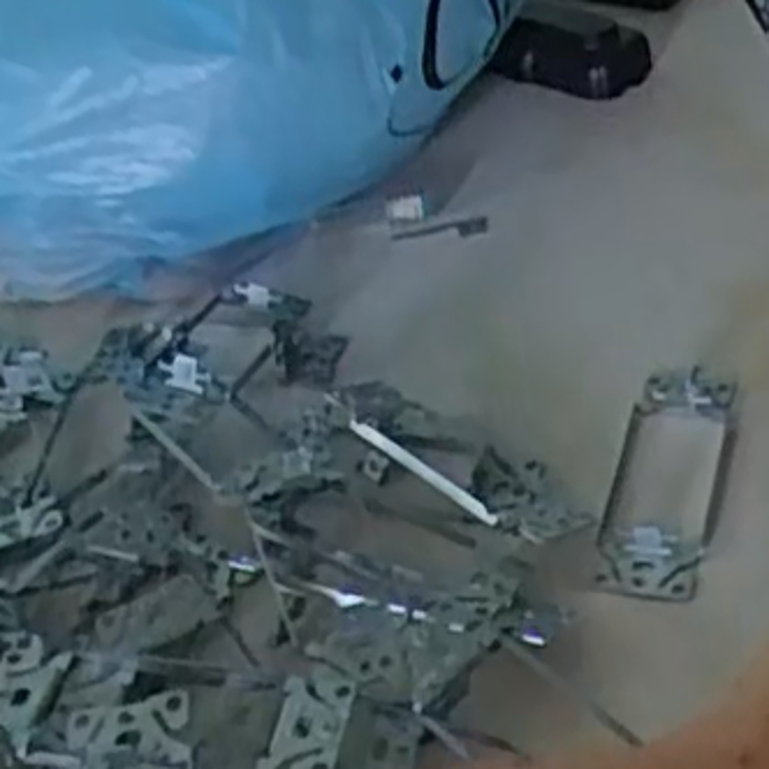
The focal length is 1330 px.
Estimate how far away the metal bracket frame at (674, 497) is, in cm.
46.0
